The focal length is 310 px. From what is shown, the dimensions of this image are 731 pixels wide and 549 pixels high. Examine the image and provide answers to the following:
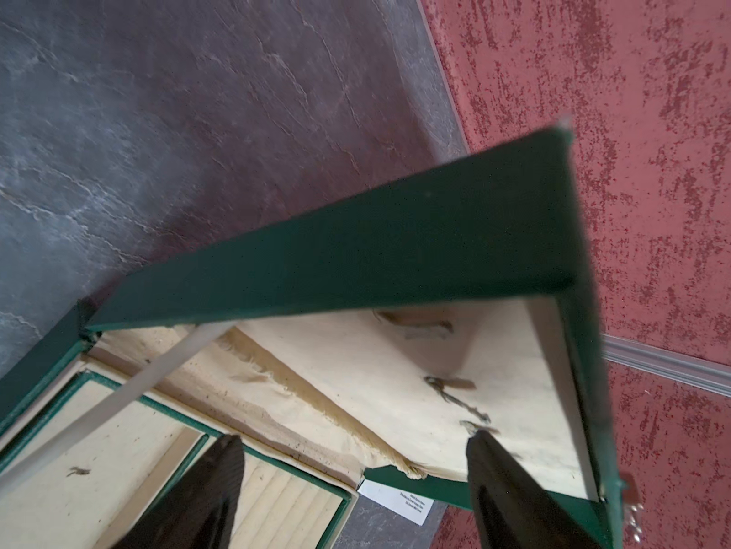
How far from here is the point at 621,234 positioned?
414mm

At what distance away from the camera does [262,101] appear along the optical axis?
0.681ft

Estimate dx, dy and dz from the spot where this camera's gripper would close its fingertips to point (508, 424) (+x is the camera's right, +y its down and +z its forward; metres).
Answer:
(0.061, 0.007, 0.031)

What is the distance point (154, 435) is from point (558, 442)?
0.190 metres

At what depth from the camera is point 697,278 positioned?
1.327ft

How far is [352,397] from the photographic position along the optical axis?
0.534 feet

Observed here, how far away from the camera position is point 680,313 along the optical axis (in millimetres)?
463

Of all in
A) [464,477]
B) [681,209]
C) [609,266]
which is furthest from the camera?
[609,266]

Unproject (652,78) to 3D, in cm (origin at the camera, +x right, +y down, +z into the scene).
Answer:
(24.8, -15.9, 27.5)

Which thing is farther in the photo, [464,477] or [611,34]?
[611,34]

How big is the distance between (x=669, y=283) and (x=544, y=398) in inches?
19.30

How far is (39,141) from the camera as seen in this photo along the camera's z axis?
0.139m

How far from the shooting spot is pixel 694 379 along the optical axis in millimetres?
517

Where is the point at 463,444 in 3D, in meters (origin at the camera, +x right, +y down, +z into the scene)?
(0.053, 0.086, 0.170)

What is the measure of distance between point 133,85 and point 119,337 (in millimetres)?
125

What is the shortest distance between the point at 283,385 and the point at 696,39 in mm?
377

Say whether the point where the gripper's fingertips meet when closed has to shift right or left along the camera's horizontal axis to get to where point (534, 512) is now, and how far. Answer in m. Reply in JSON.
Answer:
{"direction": "right", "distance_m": 0.038}

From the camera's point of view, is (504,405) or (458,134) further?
(458,134)

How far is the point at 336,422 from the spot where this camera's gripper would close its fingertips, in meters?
0.097

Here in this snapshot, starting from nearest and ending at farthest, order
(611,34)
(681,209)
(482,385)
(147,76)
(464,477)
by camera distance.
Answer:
(482,385) < (147,76) < (464,477) < (611,34) < (681,209)

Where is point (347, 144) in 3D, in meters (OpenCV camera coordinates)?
(-0.016, -0.105, 0.264)

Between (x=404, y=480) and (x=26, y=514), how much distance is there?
0.217m

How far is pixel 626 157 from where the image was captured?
336mm

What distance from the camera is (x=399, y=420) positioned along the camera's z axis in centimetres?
16.9

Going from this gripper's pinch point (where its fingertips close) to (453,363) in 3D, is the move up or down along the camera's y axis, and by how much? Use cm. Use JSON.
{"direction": "up", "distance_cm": 2.4}

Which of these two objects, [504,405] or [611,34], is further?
[611,34]

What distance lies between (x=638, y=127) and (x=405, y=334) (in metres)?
0.365
